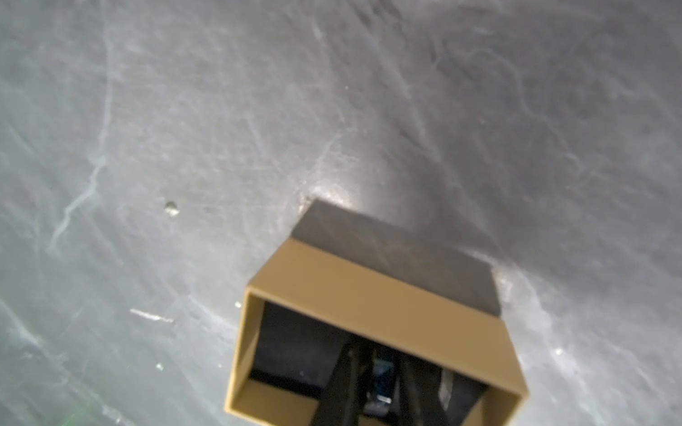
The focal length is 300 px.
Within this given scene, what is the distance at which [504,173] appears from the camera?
3.17 inches

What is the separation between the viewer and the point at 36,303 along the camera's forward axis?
152 mm

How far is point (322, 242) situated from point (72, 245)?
0.103 metres

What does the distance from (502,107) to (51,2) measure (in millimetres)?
131

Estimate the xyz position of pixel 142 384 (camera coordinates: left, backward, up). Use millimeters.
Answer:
(91, -159, -73)

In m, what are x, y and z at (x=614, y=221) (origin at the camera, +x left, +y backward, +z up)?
(-0.076, -0.078, -0.002)

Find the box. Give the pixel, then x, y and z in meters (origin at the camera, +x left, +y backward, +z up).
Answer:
(374,301), at (-0.011, -0.092, -0.024)

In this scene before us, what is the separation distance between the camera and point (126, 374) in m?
0.159

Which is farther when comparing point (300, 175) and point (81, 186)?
point (81, 186)

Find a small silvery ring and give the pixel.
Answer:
(381,383)

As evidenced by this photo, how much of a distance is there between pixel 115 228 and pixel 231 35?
8.3 centimetres

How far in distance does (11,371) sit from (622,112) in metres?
0.276

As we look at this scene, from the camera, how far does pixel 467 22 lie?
6.8 cm

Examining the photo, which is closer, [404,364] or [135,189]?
[404,364]

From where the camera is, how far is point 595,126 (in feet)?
0.231

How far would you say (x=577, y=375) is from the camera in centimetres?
10.1

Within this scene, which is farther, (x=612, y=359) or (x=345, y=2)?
(x=612, y=359)

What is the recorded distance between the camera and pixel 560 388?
10.5 centimetres

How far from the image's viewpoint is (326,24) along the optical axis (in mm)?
77
